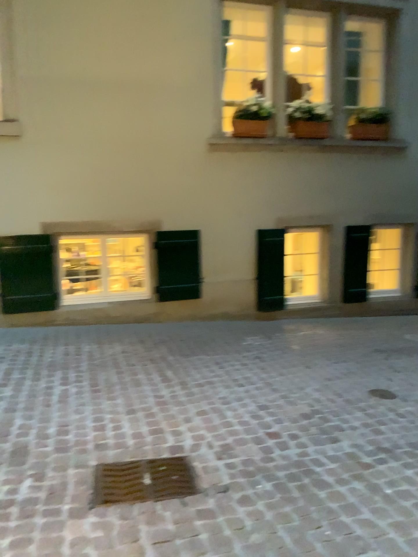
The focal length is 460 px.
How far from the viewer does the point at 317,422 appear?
2.91 metres

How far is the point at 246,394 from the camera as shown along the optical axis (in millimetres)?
3336

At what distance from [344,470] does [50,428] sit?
5.50 feet

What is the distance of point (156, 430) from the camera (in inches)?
109

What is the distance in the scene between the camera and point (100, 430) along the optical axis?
273 cm

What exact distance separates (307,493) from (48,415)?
165 centimetres

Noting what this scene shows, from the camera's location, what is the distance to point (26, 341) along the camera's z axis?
438 cm

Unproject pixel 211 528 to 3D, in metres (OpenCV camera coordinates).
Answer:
(0.01, 1.05, 1.89)

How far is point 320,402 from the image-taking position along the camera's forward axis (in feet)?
10.5

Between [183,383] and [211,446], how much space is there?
942 mm

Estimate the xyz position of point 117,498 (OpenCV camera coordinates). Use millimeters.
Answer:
(-412, 1028, 2096)

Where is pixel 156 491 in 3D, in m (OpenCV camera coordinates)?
(-0.24, 1.03, 2.16)

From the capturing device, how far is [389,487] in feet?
7.23

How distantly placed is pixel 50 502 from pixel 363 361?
9.74 feet

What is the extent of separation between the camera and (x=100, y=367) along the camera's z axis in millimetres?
3762

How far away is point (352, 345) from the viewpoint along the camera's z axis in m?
4.58
